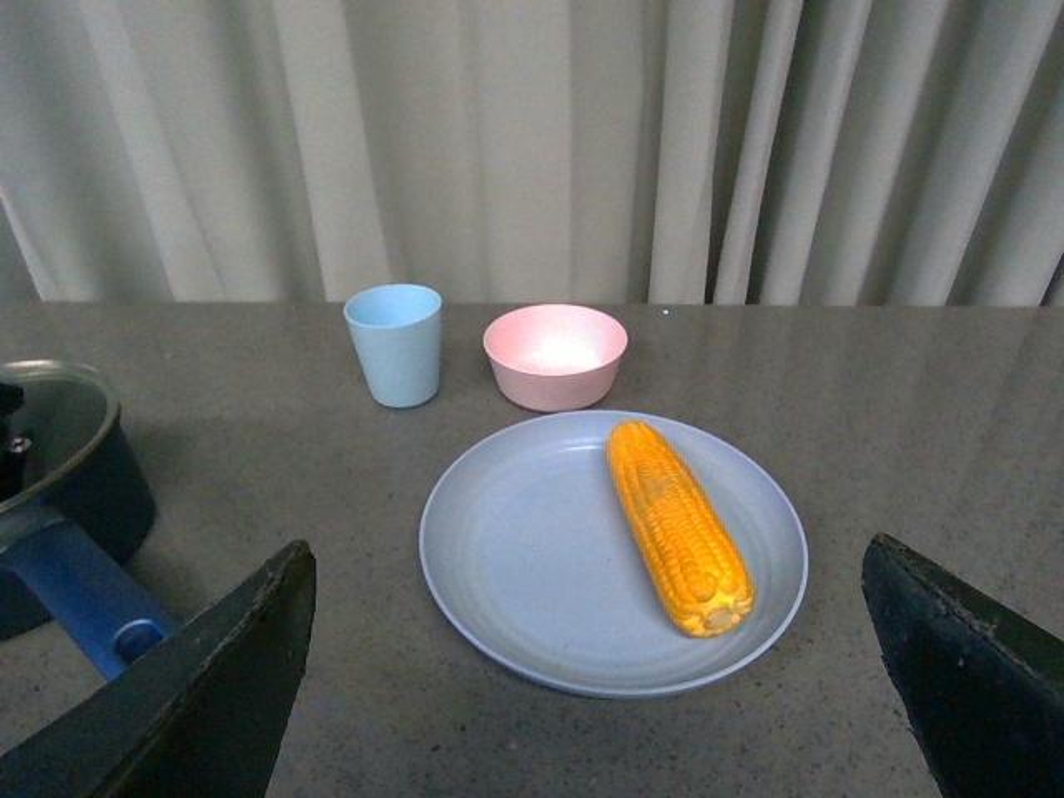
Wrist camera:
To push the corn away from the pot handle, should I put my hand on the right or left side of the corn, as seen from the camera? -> left
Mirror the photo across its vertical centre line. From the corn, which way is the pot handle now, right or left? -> right
